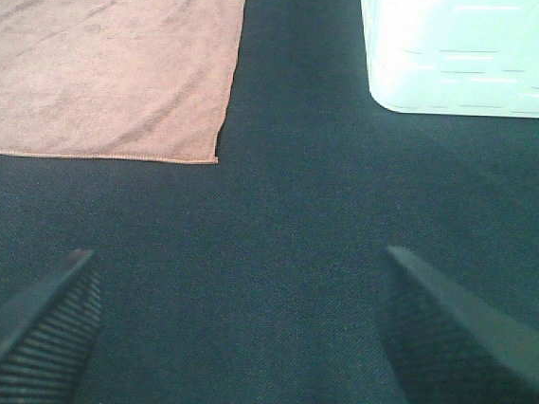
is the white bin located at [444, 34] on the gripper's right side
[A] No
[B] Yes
B
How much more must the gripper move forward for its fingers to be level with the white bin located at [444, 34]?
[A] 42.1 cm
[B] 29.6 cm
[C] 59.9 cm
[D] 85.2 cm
B
